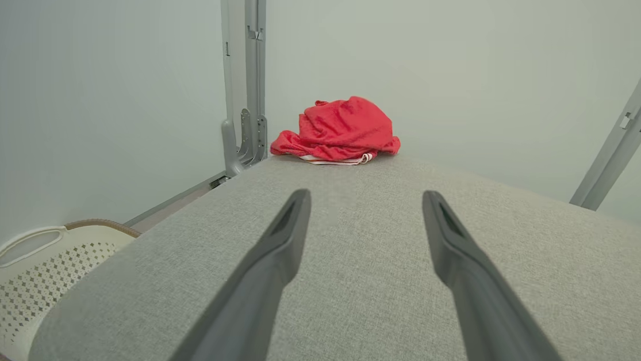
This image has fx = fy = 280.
Depth of the red garment near x=344, y=126 from the viewer? Roughly is fine.
=> The camera is 457 millimeters from the red garment near x=344, y=126.
What's the end-to-end length of the red garment near x=344, y=126? Roughly is fine.
=> Somewhere around 189 millimeters.
